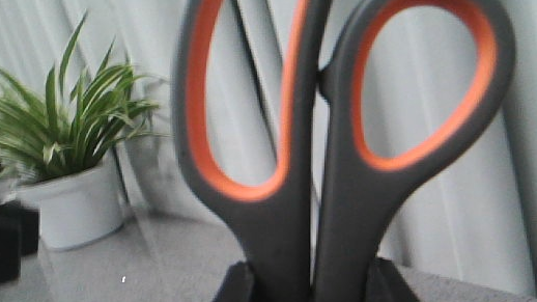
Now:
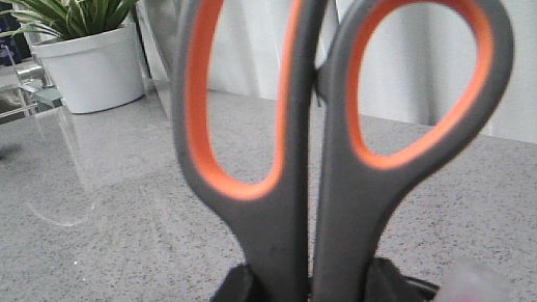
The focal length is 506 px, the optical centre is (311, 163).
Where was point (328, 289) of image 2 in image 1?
moved
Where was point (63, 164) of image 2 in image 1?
out of view
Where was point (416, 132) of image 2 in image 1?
hidden
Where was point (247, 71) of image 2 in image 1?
hidden
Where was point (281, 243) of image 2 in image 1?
moved
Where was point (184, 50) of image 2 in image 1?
moved
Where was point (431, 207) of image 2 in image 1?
out of view
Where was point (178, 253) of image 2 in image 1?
out of view
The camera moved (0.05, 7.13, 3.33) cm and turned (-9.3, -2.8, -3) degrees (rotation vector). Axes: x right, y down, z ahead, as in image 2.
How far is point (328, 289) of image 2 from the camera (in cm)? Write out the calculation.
Same point in image 1: it moved, so can't triangulate
Depth by eye ≈ 10.2 cm
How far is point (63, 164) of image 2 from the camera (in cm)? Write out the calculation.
Same point in image 1: out of view, so can't triangulate
Depth by eye ≈ 67.0 cm
